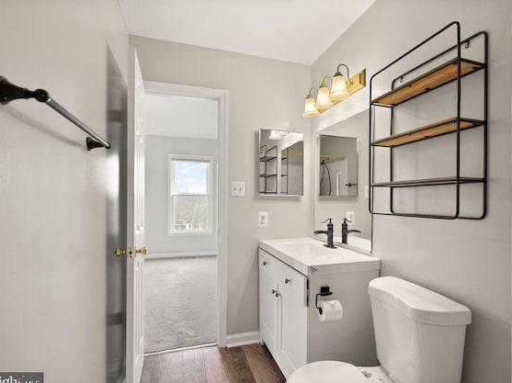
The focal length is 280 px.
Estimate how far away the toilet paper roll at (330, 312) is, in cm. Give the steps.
Edges: (318, 310), (343, 310)
Actual size ≈ 12.6 cm
Size in pixels = 343 - 318 = 25 px
Depth = focal length · actual size / size in pixels = 280 · 12.6 / 25 = 141.1 cm
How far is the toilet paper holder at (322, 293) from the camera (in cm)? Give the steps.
Edges: (328, 286), (316, 309)
Actual size ≈ 13.9 cm
Size in pixels = √((328 - 316)² + (309 - 286)²) = 26 px
Depth = focal length · actual size / size in pixels = 280 · 13.9 / 26 = 149.7 cm
